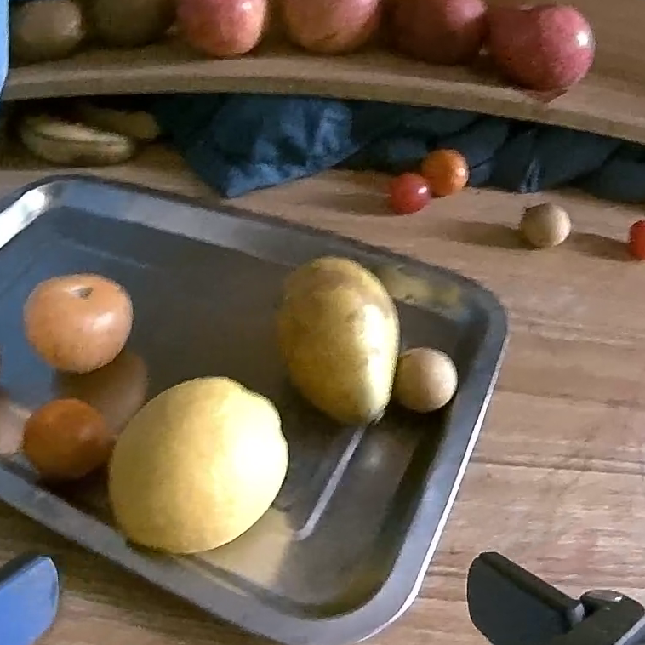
**Pushing the little brown fruit at 425,377 over toward the lemon: right or left, camera view?**
left

**Of the little brown fruit at 425,377 and the lemon, how many sit further right in the photo than the lemon: one or none?**
one

**Which way should I slide the picture under the crop box to centre the metal tray at 449,447, right or left?**
left

**Which word should not go in the gap of 'in real life, the lemon is ___ than the little brown fruit at 425,377', bigger or smaller?**
smaller

